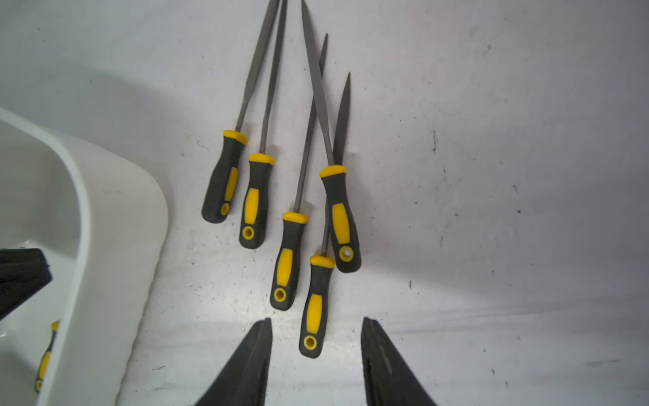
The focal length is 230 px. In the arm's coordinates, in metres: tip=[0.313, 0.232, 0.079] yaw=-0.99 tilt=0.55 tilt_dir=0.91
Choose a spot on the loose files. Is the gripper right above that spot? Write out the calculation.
Loose files: at (291, 260)
Going straight down, the gripper lands at: (337, 285)
Gap right in the image ≈ -0.030 m
Gap up in the image ≈ 0.017 m
Image right, in the arm's axes = (cos(yaw), sin(yaw)) = (cos(-0.99), sin(-0.99)) = (0.549, -0.836)
Image up, in the arm's axes = (-sin(yaw), cos(yaw)) = (0.836, 0.549)
Move = gap right · image right + gap up · image up = -0.030 · (0.549, -0.836) + 0.017 · (0.836, 0.549) = (-0.002, 0.034) m
Goal = tip + move = (0.313, 0.232) + (-0.002, 0.034) = (0.311, 0.266) m
Distance to move = √((-0.002)² + 0.034²) = 0.034 m
Lined up (within 0.02 m)? 0.034 ≥ 0.02, so no
